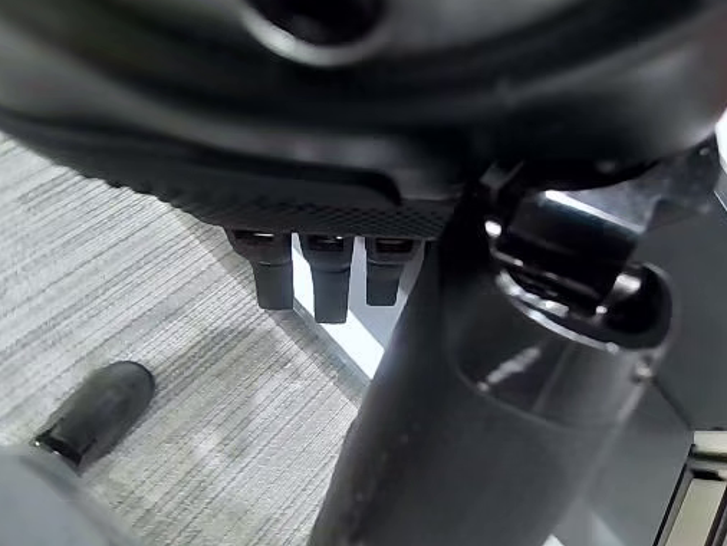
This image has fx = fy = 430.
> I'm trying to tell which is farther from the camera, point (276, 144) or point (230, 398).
point (230, 398)
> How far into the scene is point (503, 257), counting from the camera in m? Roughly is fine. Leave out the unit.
0.06
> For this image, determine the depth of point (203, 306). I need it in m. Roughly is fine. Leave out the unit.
0.56
